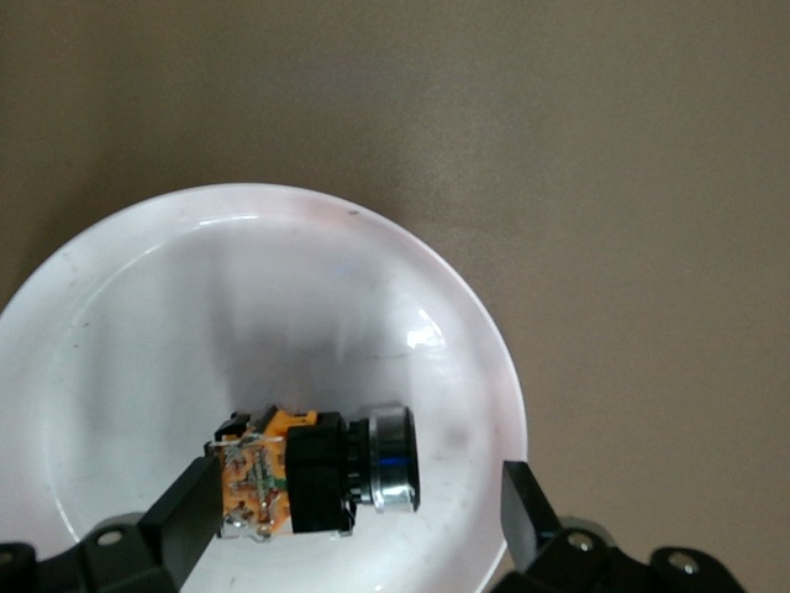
**If this photo were placed immediately to the right of another photo, would the pale pink plate seen at (248, 298) be closer to the join than to this photo's outer edge?**
yes

**Which side of the pale pink plate seen at (248, 298) would you tap to send it toward the middle of the picture, left or right?**
left

